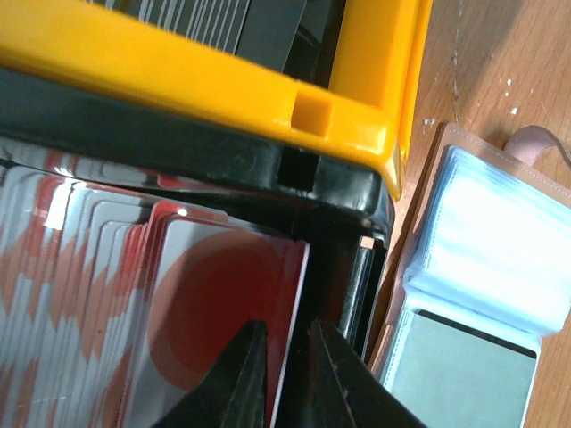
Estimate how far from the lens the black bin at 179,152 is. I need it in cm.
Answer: 5.5
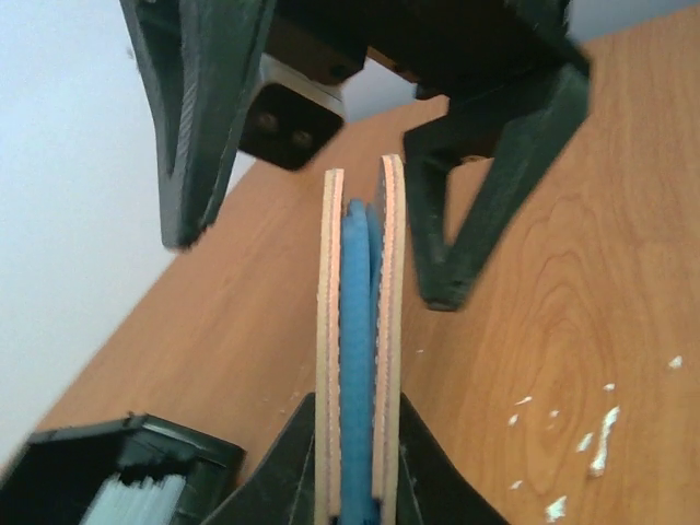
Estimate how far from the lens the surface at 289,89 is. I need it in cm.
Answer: 14.5
